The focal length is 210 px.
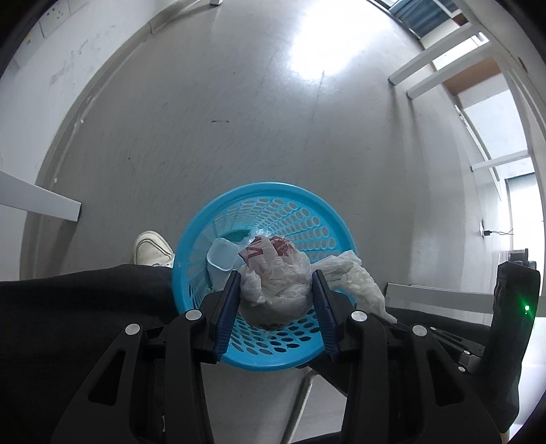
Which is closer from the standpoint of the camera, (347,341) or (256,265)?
(347,341)

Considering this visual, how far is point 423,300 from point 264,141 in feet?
2.13

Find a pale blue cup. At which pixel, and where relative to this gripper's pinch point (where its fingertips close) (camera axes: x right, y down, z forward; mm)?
(222, 260), offset (-109, 34, 288)

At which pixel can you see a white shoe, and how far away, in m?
[152,248], 0.382 m

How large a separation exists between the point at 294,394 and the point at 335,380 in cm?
34.9

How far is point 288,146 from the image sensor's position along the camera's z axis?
1.830ft

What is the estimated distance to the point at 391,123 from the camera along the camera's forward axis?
739 millimetres

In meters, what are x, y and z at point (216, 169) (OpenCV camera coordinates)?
(-0.144, -0.139, 0.487)

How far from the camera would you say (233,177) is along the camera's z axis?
49.9cm

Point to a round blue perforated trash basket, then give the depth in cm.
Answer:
[300,202], 29.1 cm

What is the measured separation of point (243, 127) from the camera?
51.8cm

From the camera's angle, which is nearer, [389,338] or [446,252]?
[389,338]

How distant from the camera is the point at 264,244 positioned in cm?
12.6

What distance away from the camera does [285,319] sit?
4.27 inches

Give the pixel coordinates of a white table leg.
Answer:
(38, 202)

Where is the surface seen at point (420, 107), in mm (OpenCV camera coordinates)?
(874, -716, 885)

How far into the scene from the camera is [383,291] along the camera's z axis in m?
0.63

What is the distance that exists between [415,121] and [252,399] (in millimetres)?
1380

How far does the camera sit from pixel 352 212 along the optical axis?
60.9 centimetres

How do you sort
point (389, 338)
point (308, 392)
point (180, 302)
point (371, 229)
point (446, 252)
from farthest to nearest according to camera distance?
point (446, 252), point (371, 229), point (308, 392), point (180, 302), point (389, 338)

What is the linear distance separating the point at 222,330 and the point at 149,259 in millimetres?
379
